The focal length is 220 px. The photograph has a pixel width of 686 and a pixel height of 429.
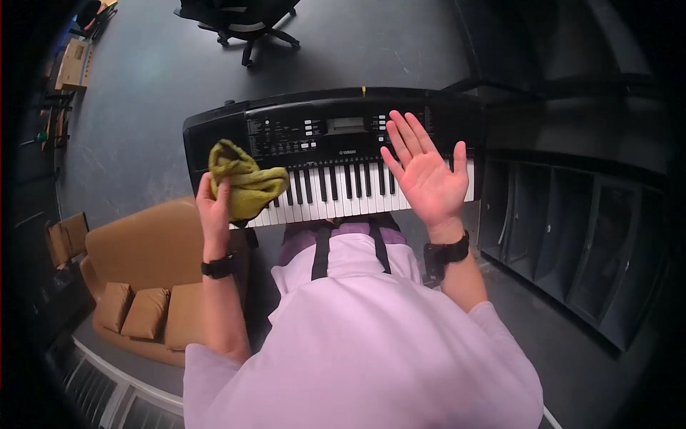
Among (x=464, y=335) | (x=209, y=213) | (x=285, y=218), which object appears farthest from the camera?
(x=285, y=218)

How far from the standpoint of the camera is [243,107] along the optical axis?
48.4cm

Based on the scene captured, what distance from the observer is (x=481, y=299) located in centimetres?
35.1

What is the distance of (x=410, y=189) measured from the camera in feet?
1.111

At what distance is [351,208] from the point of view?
0.610 meters

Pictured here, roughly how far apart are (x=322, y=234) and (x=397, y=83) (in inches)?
52.82

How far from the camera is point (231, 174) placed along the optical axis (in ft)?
1.144

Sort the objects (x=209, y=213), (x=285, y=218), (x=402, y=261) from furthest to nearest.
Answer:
(x=285, y=218), (x=402, y=261), (x=209, y=213)

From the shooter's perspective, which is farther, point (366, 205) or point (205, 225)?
point (366, 205)

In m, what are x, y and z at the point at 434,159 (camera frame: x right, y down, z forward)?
(0.138, -0.083, 0.324)

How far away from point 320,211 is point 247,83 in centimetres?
123.6

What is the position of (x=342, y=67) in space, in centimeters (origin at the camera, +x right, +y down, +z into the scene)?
(-4.5, -98.7, 126.9)

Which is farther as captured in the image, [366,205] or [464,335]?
[366,205]

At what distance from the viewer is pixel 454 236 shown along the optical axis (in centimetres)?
33.6

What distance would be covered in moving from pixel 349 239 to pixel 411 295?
0.239 metres

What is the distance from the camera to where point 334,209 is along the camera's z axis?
0.605 m

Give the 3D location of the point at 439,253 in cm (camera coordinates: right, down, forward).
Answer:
(14.3, 6.6, 32.2)

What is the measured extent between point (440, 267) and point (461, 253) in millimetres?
50

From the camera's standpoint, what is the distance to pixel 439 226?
0.339m

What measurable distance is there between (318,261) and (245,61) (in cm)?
149.7

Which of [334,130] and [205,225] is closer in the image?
[205,225]

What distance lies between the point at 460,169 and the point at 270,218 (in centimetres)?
48.9

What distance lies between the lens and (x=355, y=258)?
0.459m
